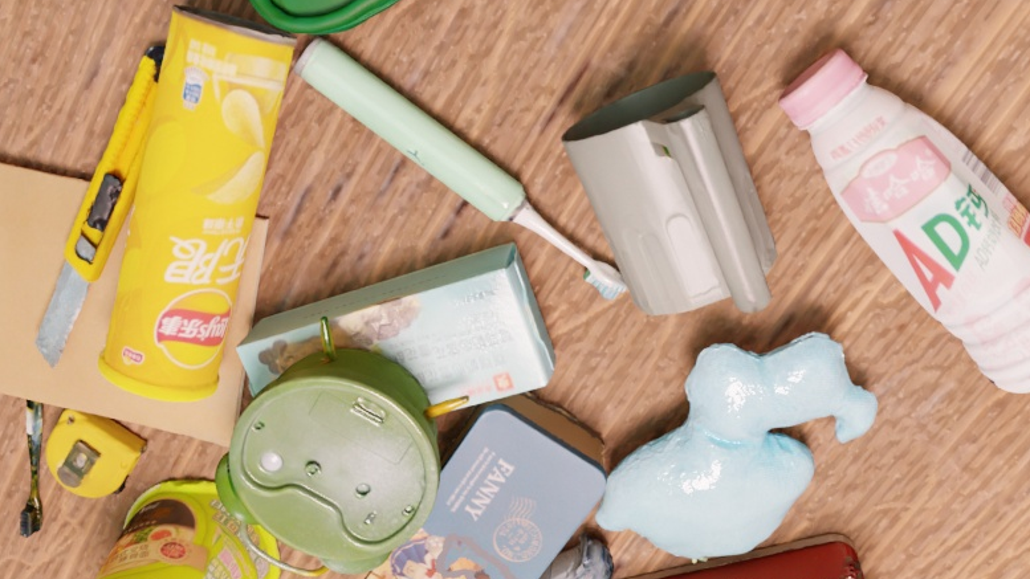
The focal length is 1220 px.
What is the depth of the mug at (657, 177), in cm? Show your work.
Edge pixels: (668, 80), (751, 313)
Real span across the view: about 12.5 cm
Span in pixels = sqrt((751 - 668)^2 + (313 - 80)^2) = 247 px
Depth = focal length * real span / span in pixels = 1220 * 12.5 / 247 = 61.7 cm
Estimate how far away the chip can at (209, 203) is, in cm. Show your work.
Edge pixels: (237, 20), (146, 398)
Real span across the view: about 21.9 cm
Span in pixels = sqrt((237 - 146)^2 + (398 - 20)^2) = 389 px
Depth = focal length * real span / span in pixels = 1220 * 21.9 / 389 = 68.7 cm
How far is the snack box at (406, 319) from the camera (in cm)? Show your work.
Edge pixels: (249, 393), (538, 307)
Real span across the view: about 17.7 cm
Span in pixels = sqrt((538 - 249)^2 + (393 - 307)^2) = 302 px
Depth = focal length * real span / span in pixels = 1220 * 17.7 / 302 = 71.5 cm
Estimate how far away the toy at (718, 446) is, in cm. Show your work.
Edge pixels: (830, 338), (645, 539)
Real span across the view: about 15.6 cm
Span in pixels = sqrt((830 - 645)^2 + (539 - 338)^2) = 273 px
Depth = focal length * real span / span in pixels = 1220 * 15.6 / 273 = 69.7 cm
